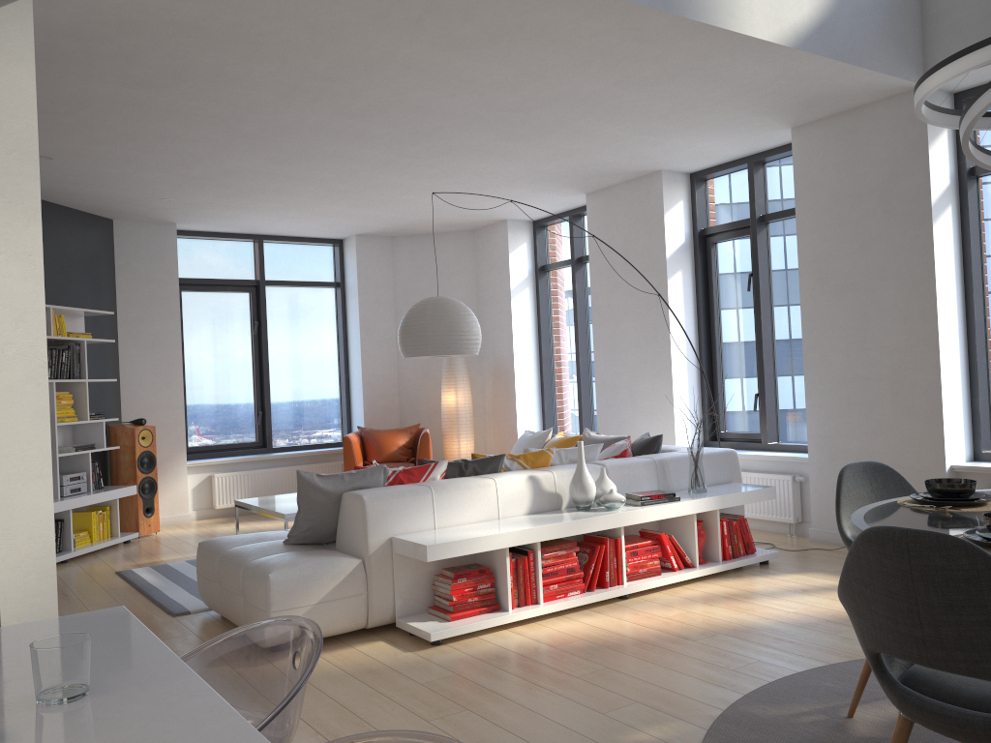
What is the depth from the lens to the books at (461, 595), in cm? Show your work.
Edges: (435, 596), (494, 593)
Actual span parallel to the image plane ~ 30.7 cm
Span in the image = sqrt((494 - 435)**2 + (596 - 593)**2) = 59 px
Focal length ~ 860 px
Distance = focal length * actual span / span in the image = 860 * 30.7 / 59 = 447.5 cm
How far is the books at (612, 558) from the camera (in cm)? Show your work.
Edges: (618, 537), (609, 587)
Actual span parallel to the image plane ~ 29.4 cm
Span in the image = sqrt((618 - 609)**2 + (587 - 537)**2) = 51 px
Distance = focal length * actual span / span in the image = 860 * 29.4 / 51 = 495.8 cm
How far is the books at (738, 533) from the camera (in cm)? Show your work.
Edges: (733, 514), (733, 558)
Actual span parallel to the image plane ~ 29.2 cm
Span in the image = 558 - 514 = 44 px
Distance = focal length * actual span / span in the image = 860 * 29.2 / 44 = 570.7 cm
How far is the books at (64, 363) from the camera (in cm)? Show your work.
Edges: (64, 344), (64, 379)
Actual span parallel to the image plane ~ 29.3 cm
Span in the image = 379 - 344 = 35 px
Distance = focal length * actual span / span in the image = 860 * 29.3 / 35 = 719.9 cm
